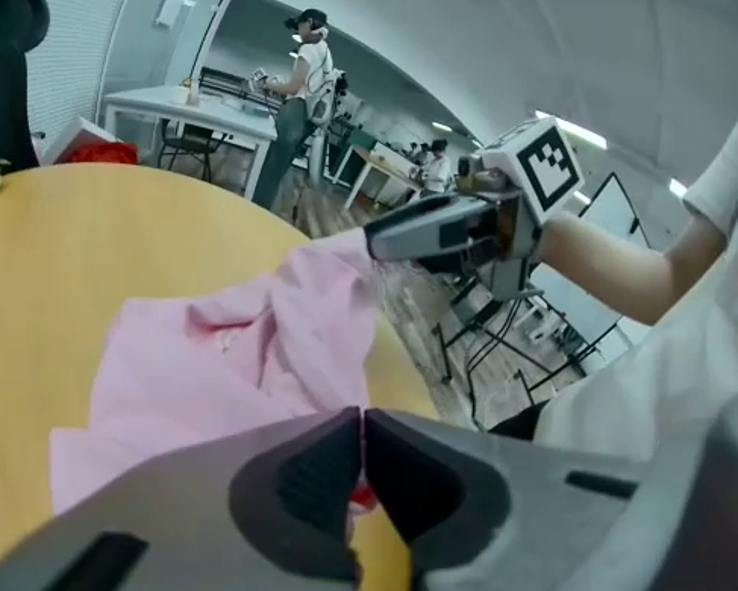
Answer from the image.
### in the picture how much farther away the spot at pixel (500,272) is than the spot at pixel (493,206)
1.5 in

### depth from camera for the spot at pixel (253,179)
46.6 in

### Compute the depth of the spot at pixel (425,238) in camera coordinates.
6.6 in

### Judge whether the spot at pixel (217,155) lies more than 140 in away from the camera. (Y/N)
N

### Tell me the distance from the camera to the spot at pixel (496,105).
120.6 in

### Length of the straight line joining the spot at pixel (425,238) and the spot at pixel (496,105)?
194.9 in

